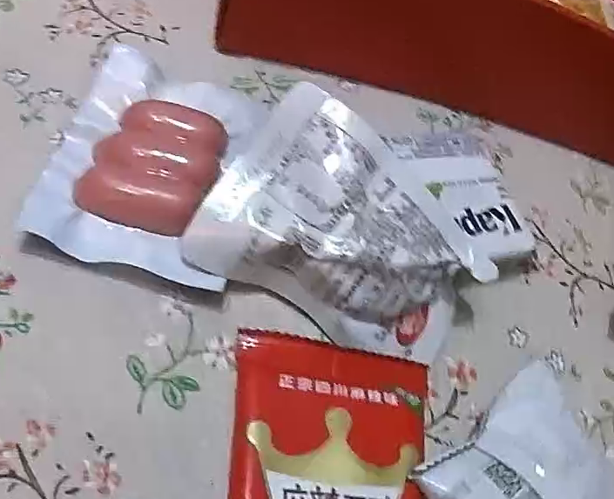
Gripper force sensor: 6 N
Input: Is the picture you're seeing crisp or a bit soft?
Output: A bit soft and grainy.
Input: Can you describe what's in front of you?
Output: Several packaged items, probably snacks, lie on a pale cloth with a floral pattern. There's a clear-fronted pack of pink sausages, a shiny printed pouch, a red packet with a gold crown and some white packaging. The edge of a red box-like object shows at the top right.
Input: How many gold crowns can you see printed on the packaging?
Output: Just one.
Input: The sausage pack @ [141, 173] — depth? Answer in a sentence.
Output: It's 20.6 cm away.
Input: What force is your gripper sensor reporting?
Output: My gripper force sensor reads 6 N.
